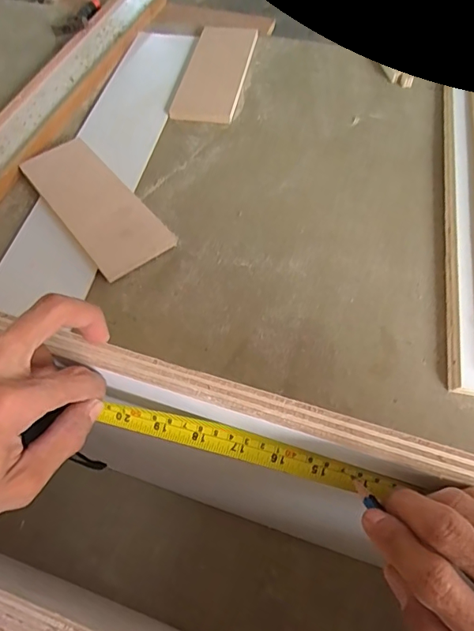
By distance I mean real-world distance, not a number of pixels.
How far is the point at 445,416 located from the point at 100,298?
1.653ft

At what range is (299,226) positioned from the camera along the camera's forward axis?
776 millimetres

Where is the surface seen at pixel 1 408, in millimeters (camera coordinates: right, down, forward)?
(-112, 44, 226)

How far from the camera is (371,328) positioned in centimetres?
66.9

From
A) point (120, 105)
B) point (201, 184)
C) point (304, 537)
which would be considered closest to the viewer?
point (304, 537)

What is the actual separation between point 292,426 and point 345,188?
634 millimetres

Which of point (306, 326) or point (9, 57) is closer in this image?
point (306, 326)

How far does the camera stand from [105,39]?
40.54 inches

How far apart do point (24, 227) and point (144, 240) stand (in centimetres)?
19.9

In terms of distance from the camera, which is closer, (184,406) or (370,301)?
(184,406)

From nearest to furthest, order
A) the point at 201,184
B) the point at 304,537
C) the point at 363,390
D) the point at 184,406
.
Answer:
the point at 184,406, the point at 304,537, the point at 363,390, the point at 201,184

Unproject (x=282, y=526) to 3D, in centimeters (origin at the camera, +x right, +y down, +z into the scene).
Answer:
(5.0, 23.3, 52.3)

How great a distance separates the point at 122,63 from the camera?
3.301 feet

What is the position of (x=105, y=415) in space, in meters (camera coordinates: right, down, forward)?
(-0.084, 0.064, 0.304)

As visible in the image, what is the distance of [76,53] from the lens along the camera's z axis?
100.5 centimetres

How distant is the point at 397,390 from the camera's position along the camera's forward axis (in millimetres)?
617

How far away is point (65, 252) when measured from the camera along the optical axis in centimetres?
73.5

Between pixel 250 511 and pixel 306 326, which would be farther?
pixel 306 326

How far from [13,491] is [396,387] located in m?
0.496

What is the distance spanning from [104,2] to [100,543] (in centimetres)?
113.0

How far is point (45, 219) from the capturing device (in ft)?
2.498

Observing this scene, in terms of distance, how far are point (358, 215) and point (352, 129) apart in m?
0.217

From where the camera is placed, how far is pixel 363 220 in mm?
776
